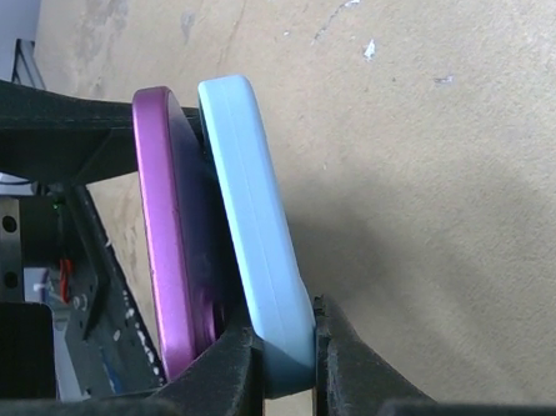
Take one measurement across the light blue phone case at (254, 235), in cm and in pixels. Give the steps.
Actual size ≈ 1.2 cm
Edge pixels: (232, 241), (288, 228)
Apparent size = √((288 - 232)² + (241 - 228)²) = 57 px
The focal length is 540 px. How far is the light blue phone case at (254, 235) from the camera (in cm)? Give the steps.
Distance from the camera = focal length × actual size / apparent size = 540 × 1.2 / 57 = 11.4 cm
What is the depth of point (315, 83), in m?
0.217
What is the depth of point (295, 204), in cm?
23.0
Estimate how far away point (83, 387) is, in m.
0.452
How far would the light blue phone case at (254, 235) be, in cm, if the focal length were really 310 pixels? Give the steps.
Distance from the camera = focal length × actual size / apparent size = 310 × 1.2 / 57 = 6.5 cm
